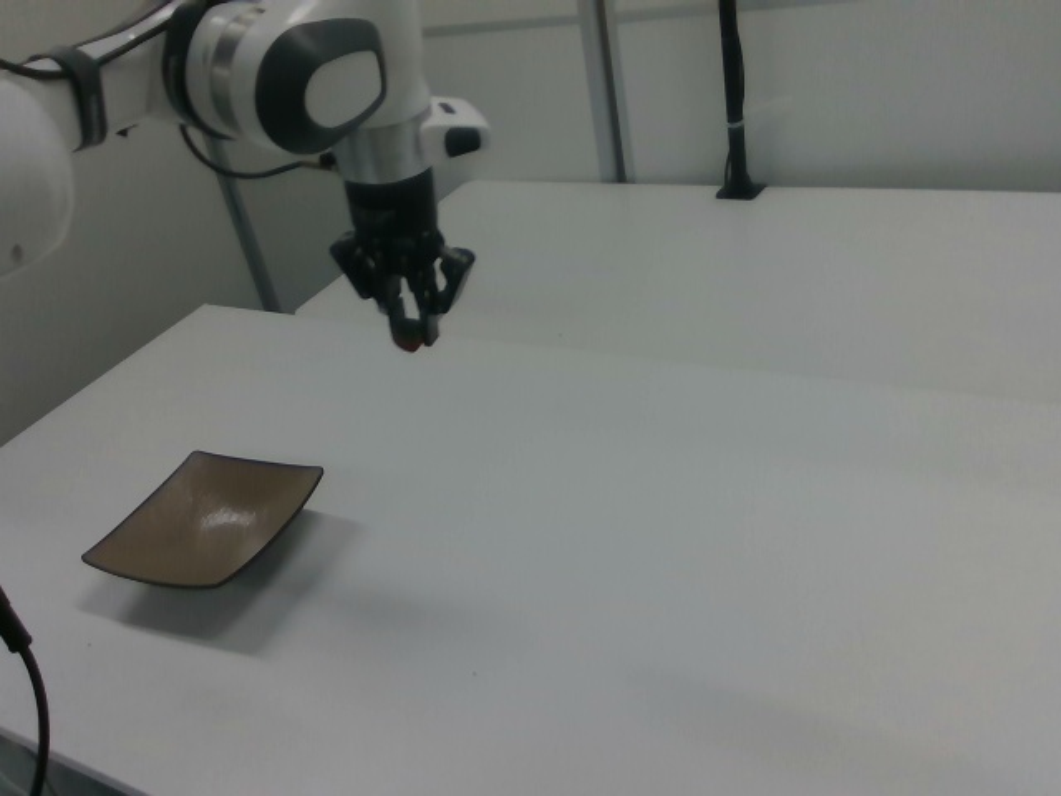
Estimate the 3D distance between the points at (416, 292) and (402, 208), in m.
0.091
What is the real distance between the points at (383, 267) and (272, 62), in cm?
25.1
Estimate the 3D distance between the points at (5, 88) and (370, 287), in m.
0.405
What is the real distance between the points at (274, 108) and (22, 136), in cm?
18.2
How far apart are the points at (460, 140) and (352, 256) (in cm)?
15.8
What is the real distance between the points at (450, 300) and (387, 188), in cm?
11.9
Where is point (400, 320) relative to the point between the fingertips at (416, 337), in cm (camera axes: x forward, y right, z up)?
-0.8, -1.5, 1.5
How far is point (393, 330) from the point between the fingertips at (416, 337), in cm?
2.4
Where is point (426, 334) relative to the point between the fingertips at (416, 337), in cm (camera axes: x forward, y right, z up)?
-2.3, 1.2, 0.2
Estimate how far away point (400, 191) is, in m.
0.820
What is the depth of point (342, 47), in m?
0.693
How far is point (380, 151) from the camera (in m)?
0.788
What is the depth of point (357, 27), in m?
0.710
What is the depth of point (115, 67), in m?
0.694
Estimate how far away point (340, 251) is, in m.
0.906
